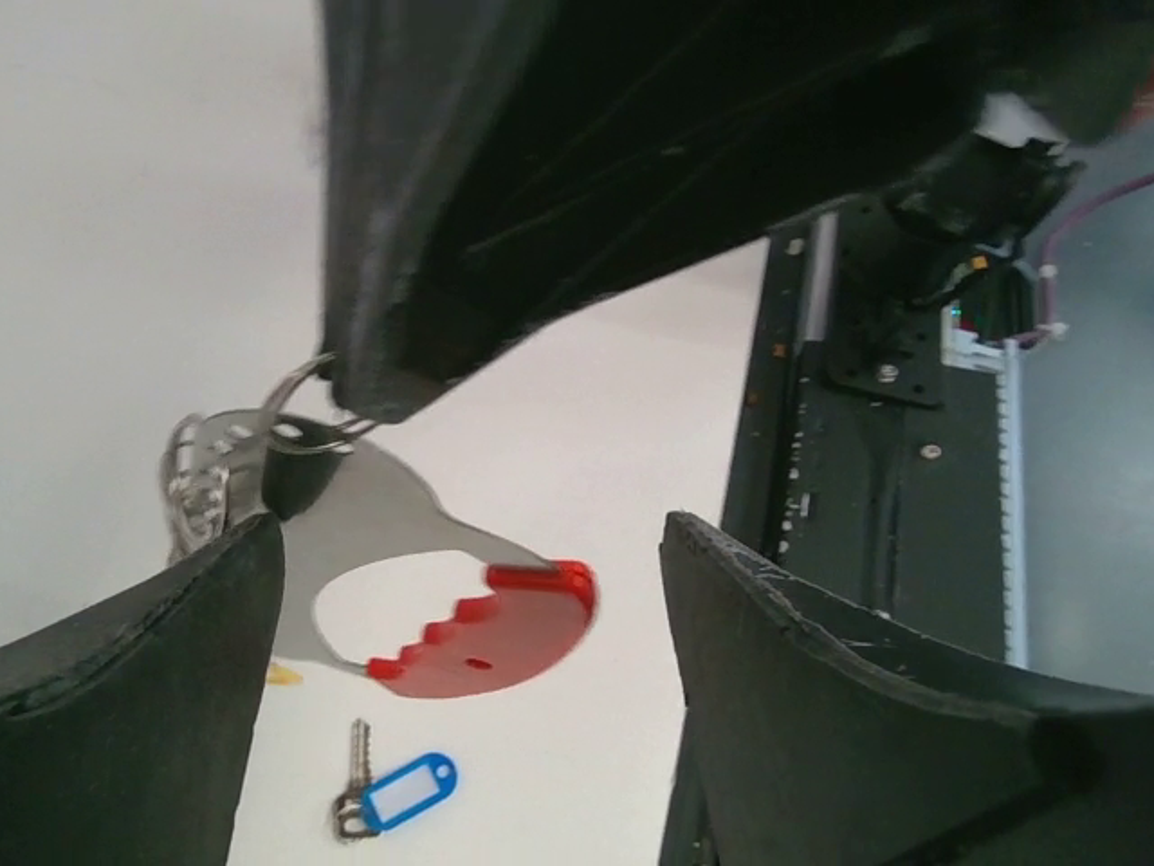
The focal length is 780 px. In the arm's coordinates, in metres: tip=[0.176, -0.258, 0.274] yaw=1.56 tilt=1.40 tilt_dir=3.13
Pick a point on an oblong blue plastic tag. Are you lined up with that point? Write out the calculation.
Oblong blue plastic tag: at (415, 785)
Going straight down, the gripper lands at: (472, 528)
Offset right in the picture: about -0.033 m
Offset up in the picture: about -0.021 m
Picture right, in the arm's axes = (cos(yaw), sin(yaw)) = (cos(1.56), sin(1.56)) = (0.011, 1.000)
Picture up, in the arm's axes = (-sin(yaw), cos(yaw)) = (-1.000, 0.011)
Move = offset right * picture right + offset up * picture up = -0.033 * (0.011, 1.000) + (-0.021) * (-1.000, 0.011) = (0.021, -0.033) m
Target = tip + move = (0.176, -0.258) + (0.021, -0.033) = (0.197, -0.291) m
Length of the move = sqrt(0.021^2 + (-0.033)^2) = 0.039 m
Lined up (within 0.02 m)? 0.039 >= 0.02, so no
